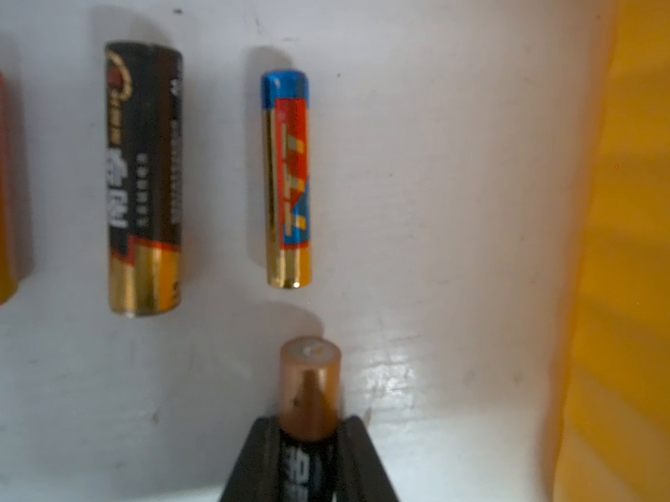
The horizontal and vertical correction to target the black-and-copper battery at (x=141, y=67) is 3 cm left and 8 cm up.
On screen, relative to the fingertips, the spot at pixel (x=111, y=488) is lower.
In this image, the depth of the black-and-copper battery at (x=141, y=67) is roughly 7 cm.
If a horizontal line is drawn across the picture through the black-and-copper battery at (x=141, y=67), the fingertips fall below it.
